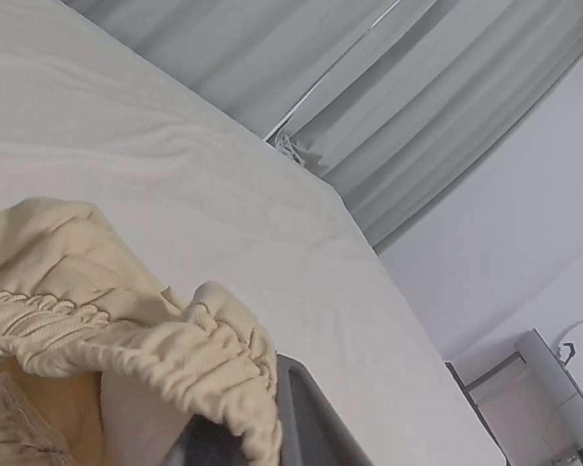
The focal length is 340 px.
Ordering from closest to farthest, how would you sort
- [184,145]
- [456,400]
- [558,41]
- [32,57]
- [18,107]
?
1. [18,107]
2. [32,57]
3. [184,145]
4. [456,400]
5. [558,41]

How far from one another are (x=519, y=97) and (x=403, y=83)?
0.998m

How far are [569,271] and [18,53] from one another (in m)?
2.927

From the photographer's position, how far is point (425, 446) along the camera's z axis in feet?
2.150

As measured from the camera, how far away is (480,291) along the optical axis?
6.981ft

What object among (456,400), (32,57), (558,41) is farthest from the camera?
(558,41)

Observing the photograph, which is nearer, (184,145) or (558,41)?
(184,145)

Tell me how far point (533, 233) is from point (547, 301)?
0.532 meters

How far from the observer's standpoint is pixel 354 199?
194.0cm

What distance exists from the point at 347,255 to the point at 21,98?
1001 millimetres

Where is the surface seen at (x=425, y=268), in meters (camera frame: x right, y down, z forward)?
(0.904, 0.250, 2.270)

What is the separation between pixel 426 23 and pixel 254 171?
0.988 m

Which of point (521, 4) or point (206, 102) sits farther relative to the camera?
point (521, 4)

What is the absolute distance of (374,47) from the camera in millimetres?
1247

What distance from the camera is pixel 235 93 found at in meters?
1.219

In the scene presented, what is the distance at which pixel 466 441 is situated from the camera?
856 millimetres

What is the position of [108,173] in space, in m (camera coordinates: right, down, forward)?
(-0.273, -0.084, 0.463)

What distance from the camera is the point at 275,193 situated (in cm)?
102.1

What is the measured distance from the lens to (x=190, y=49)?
1.022m

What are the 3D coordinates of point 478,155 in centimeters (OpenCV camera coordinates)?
(122.0, -46.7, 205.7)

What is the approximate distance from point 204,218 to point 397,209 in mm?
1719

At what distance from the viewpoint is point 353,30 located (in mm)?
1166

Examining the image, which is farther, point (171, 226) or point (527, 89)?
point (527, 89)
